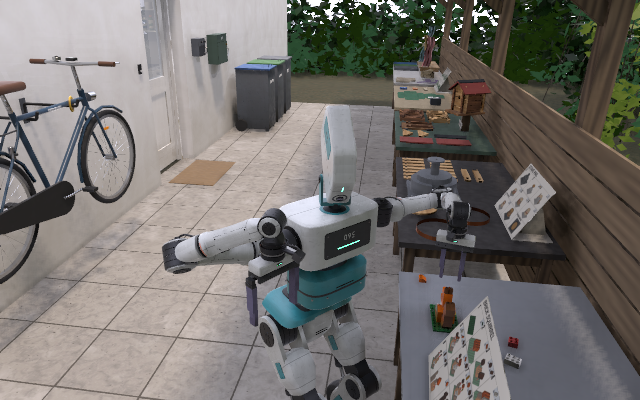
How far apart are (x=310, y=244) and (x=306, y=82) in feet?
34.535

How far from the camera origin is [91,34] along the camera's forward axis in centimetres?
365.6

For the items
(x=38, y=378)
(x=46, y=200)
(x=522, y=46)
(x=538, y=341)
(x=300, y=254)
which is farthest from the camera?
(x=522, y=46)

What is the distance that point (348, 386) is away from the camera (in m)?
1.914

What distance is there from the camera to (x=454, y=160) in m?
3.434

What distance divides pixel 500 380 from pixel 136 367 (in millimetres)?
2044

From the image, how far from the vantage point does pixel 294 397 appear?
1.792m

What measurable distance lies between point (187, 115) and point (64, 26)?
7.599 feet

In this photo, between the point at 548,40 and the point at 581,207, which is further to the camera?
the point at 548,40

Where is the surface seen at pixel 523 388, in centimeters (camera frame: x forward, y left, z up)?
(146.0, -63.0, -58.4)

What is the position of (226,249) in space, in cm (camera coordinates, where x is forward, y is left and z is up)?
(120.7, 23.9, -12.7)

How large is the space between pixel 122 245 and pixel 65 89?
1.248 meters

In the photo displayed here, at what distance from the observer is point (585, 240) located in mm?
2112

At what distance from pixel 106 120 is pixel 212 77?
8.387 ft

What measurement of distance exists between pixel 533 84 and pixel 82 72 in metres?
11.190

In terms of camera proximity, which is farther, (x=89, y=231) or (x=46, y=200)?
(x=89, y=231)

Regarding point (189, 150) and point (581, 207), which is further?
point (189, 150)

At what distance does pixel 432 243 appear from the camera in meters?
2.243

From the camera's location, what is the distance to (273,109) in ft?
23.772

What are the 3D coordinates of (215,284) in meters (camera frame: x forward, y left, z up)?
(3.287, 0.729, -0.589)

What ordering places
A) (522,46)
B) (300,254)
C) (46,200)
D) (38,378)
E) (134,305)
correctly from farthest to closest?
(522,46)
(134,305)
(46,200)
(38,378)
(300,254)

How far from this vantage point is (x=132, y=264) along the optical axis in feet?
11.522

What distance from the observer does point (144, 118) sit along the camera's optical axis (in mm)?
4560
